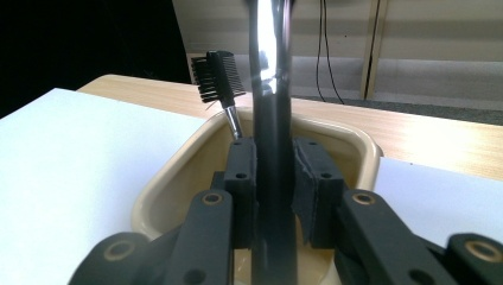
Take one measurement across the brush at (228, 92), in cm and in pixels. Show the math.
True span ~ 2.1 cm
Endpoints: (203, 101), (243, 88)
Span in the image = sqrt((243 - 203)**2 + (101 - 88)**2) = 42 px
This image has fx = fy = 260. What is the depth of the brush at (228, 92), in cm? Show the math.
Distance = focal length * true span / span in the image = 260 * 2.1 / 42 = 13.0 cm
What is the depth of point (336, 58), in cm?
132.7
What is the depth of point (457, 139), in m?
0.265
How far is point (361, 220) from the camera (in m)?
0.062
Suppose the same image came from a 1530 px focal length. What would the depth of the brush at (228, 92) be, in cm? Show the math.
Distance = focal length * true span / span in the image = 1530 * 2.1 / 42 = 76.5 cm
